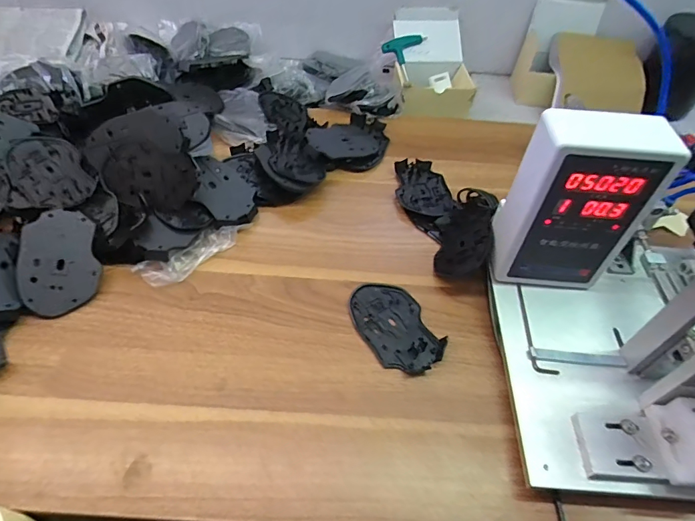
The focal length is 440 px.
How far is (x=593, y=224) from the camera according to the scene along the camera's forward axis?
0.411 meters

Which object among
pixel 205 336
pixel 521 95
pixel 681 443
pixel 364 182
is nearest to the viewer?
pixel 681 443

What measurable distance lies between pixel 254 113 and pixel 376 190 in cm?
22.6

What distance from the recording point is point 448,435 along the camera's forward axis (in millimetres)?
401

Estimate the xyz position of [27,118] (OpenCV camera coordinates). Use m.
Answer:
(-0.436, -0.193, 0.605)

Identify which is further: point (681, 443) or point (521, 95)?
point (521, 95)

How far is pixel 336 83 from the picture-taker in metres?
0.748

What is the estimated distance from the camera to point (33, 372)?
0.419 meters

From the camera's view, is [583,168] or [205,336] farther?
[205,336]

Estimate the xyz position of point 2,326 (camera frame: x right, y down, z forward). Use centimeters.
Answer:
(-34.3, 6.6, 44.2)

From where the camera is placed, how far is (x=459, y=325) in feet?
1.562

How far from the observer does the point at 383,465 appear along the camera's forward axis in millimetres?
383

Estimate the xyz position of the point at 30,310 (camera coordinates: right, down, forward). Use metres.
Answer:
(-0.322, 0.051, 0.451)

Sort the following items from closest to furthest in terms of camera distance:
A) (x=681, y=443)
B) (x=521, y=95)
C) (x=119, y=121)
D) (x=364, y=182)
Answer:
1. (x=681, y=443)
2. (x=119, y=121)
3. (x=364, y=182)
4. (x=521, y=95)

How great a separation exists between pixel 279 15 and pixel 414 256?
23.82 inches

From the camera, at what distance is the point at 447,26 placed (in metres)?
0.768

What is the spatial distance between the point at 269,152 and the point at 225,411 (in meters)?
0.342

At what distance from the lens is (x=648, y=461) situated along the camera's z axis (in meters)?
0.364

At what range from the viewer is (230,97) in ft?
2.261

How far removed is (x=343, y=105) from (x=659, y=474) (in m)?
0.630

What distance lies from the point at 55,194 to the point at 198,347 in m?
0.255

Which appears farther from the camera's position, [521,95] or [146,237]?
[521,95]

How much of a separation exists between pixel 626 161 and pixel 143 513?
1.562 ft
